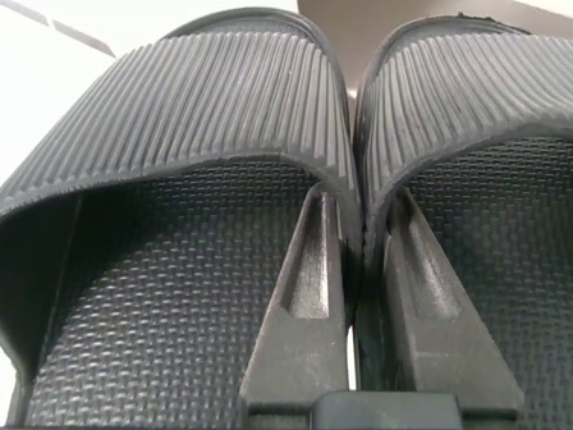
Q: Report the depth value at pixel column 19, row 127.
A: approx. 142.0cm
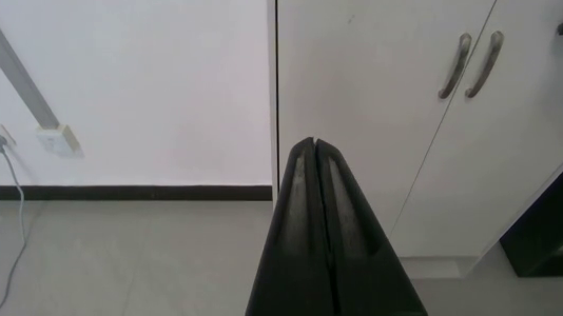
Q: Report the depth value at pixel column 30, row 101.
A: approx. 92.1cm
